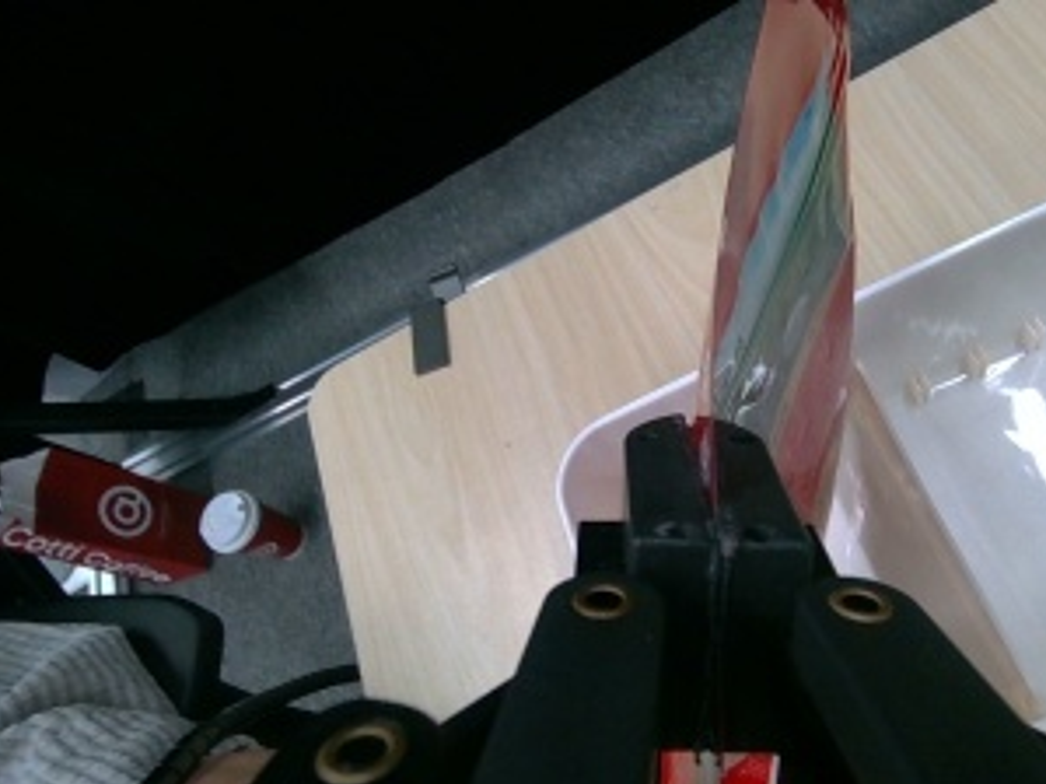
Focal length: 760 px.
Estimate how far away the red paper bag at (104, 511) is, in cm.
110.3
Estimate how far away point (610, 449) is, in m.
0.285
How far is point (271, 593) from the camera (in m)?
1.205
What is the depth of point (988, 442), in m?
0.314
